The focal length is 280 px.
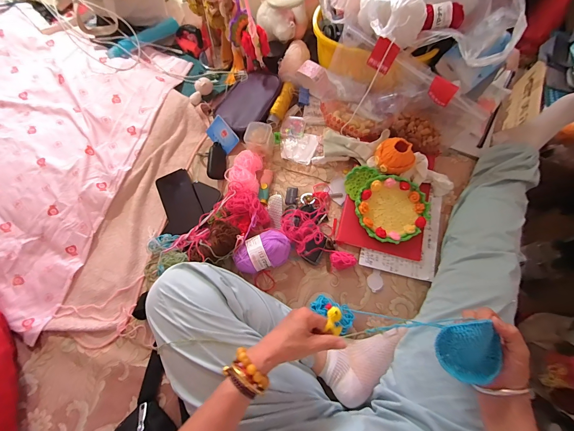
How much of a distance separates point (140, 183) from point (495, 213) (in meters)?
0.781

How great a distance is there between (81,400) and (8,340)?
182 mm

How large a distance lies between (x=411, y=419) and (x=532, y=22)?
1765 millimetres

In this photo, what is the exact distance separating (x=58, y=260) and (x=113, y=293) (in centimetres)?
14.6

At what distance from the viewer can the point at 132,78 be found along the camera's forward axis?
71.7 centimetres

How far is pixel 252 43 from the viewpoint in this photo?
595mm

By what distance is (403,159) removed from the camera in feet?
1.903

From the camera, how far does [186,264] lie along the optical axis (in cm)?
48.1

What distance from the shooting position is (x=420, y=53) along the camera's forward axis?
1.929 feet

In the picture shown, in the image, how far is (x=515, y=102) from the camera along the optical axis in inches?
47.69

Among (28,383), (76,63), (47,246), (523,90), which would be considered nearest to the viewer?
(28,383)

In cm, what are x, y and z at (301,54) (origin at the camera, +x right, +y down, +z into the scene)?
(3.7, -40.6, 70.9)

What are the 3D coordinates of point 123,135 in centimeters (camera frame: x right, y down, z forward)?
(-39.6, -19.3, 68.0)

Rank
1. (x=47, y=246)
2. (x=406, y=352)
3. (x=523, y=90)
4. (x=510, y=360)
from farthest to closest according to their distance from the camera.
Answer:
(x=523, y=90) > (x=47, y=246) > (x=406, y=352) > (x=510, y=360)

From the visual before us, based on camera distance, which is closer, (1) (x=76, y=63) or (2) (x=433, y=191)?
(2) (x=433, y=191)

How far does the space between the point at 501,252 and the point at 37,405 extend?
2.952 feet

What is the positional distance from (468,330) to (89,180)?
762mm

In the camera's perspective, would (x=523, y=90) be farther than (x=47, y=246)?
Yes

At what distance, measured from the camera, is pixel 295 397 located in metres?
0.432

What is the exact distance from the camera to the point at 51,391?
1.735 feet

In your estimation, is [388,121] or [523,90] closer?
[388,121]

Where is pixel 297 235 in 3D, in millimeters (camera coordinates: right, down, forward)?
(22, 43, 595)

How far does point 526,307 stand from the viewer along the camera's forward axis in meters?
1.027
